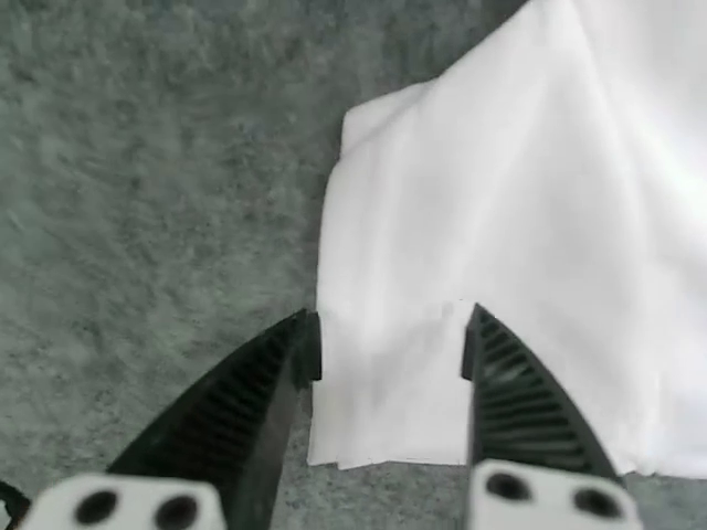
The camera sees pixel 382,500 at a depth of 17.3 centimetres.
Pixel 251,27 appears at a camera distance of 11.0 centimetres.
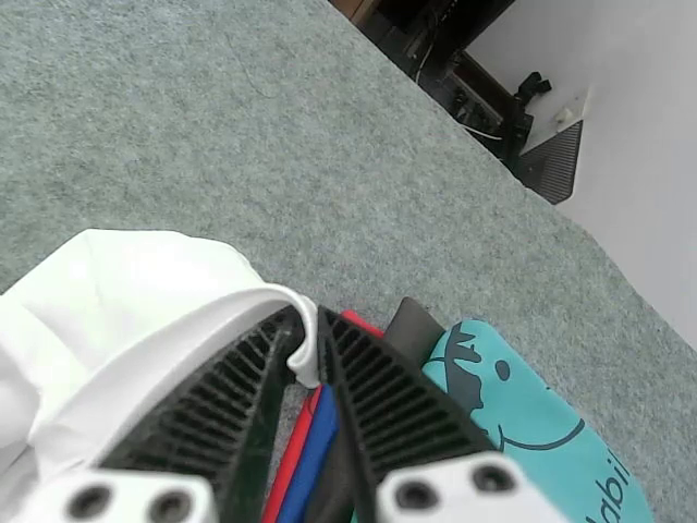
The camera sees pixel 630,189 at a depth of 96.7 centimetres.
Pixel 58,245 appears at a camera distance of 22.2 centimetres.
